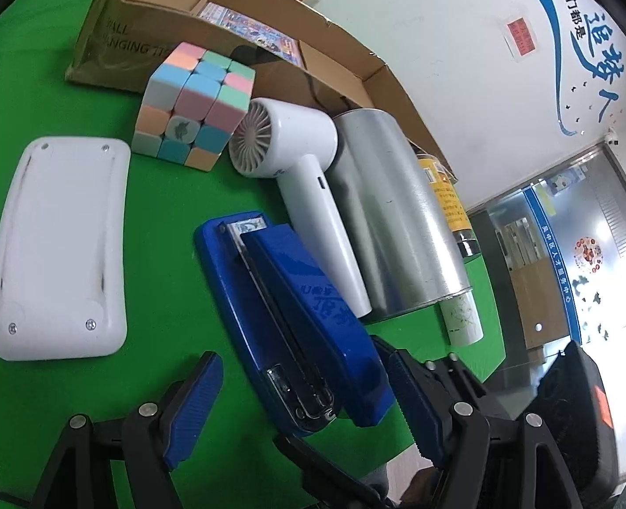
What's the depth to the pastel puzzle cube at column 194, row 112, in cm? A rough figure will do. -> 13 centimeters
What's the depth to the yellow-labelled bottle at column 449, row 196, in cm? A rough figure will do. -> 25 centimeters
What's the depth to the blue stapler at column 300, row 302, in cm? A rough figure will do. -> 13 centimeters
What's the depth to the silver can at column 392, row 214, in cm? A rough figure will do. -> 18 centimeters
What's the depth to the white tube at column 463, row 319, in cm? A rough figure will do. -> 29 centimeters
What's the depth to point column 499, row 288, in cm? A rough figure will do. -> 214 centimeters
